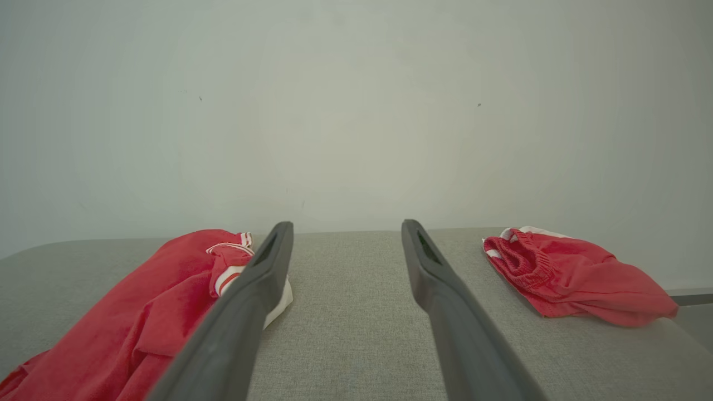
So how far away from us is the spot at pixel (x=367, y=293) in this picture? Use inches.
The camera is 12.8 in from the spot at pixel (x=367, y=293).
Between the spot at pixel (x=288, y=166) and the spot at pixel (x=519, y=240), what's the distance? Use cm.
I'd say 46.9 cm.
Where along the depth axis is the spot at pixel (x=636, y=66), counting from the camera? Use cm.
It's roughly 50.2 cm from the lens.
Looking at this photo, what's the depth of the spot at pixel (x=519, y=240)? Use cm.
I'd estimate 33.9 cm.
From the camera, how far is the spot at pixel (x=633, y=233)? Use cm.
Its depth is about 62.3 cm.
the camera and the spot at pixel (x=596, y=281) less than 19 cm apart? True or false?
false
